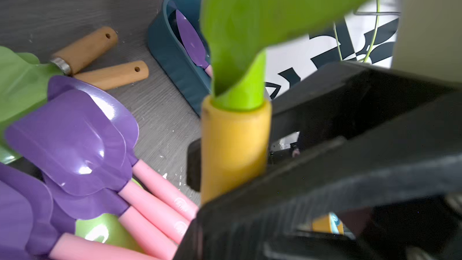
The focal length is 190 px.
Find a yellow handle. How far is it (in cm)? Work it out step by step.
Pixel: (107, 78)
Edges: (109, 67), (114, 87)
Size in the image = sqrt((114 - 109)^2 + (87 - 67)^2) = 21 px
Actual size: about 2.2 cm
Distance = focal length * actual size / size in the image = 190 * 2.2 / 21 = 19.9 cm
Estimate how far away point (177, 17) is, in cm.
35.9
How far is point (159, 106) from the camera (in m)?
0.296
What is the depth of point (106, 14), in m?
0.265
